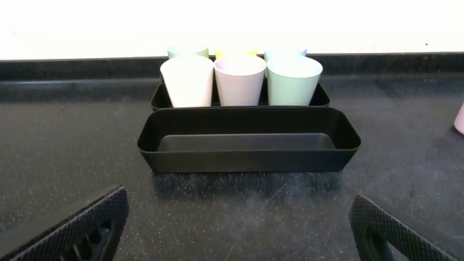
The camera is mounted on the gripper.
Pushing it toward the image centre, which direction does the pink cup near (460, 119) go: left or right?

left

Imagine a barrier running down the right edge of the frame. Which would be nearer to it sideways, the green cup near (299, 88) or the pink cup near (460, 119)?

the pink cup

